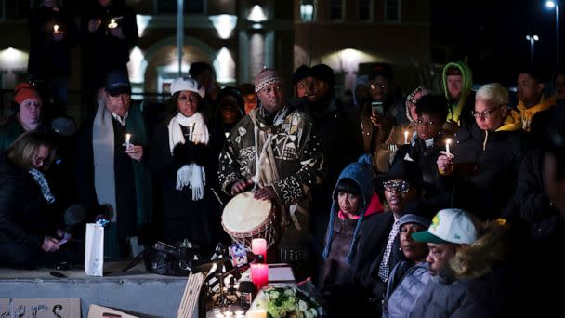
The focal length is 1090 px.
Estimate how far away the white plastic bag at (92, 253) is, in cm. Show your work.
Edge pixels: (95, 223), (93, 276)
Real size ~ 37.6 cm
Apparent size = sqrt((95 - 93)**2 + (276 - 223)**2) = 53 px
Distance = focal length * real size / apparent size = 1090 * 37.6 / 53 = 773.3 cm
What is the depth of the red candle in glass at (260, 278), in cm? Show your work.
Edge pixels: (259, 263), (259, 289)
Real size ~ 17.9 cm
Apparent size = 289 - 263 = 26 px
Distance = focal length * real size / apparent size = 1090 * 17.9 / 26 = 750.4 cm
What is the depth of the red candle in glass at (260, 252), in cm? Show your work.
Edge pixels: (259, 237), (259, 262)
Real size ~ 18.0 cm
Apparent size = 262 - 237 = 25 px
Distance = focal length * real size / apparent size = 1090 * 18.0 / 25 = 784.8 cm
